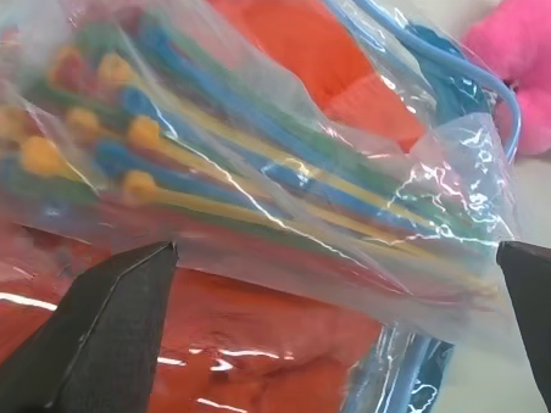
### Work out which of the point at x=484, y=134 and the point at x=439, y=105 is closer to the camera. Return JSON.
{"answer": "point at x=484, y=134"}

### Work out which of the point at x=432, y=90 and the point at x=374, y=355 is closer to the camera. Return JSON.
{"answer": "point at x=374, y=355"}

### Work out which of the point at x=543, y=128 and the point at x=313, y=194 is closer to the camera. Return JSON.
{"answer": "point at x=313, y=194"}

### How far does the point at x=301, y=372 lie from the point of view of this shot? [cm] Return JSON.
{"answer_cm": 13.5}

### How far apart, point to point, are the point at x=301, y=372 and the point at x=432, y=90? [cm] Return JSON.
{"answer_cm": 11.7}

